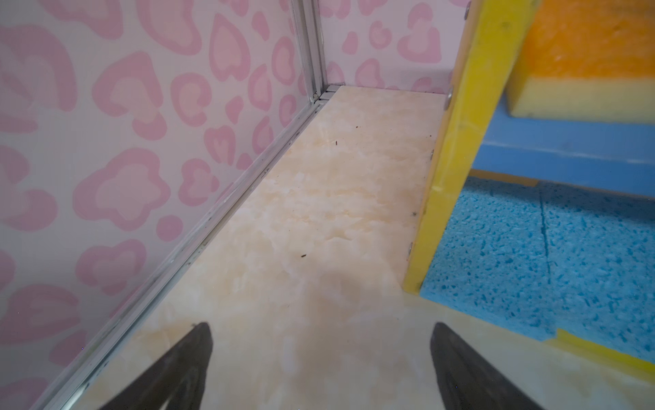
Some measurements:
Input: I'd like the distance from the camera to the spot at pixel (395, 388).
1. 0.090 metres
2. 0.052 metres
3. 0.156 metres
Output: 3.
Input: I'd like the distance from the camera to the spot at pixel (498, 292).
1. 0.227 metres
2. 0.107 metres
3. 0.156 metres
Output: 3.
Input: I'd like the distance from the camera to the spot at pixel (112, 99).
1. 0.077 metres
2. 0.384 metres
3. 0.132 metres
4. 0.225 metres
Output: 4.
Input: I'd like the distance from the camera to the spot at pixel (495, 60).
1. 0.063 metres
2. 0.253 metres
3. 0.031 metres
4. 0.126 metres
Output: 1.
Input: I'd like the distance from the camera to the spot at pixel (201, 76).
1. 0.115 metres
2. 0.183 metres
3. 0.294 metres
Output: 3.
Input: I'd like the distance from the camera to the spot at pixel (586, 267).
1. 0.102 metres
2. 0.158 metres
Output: 2.
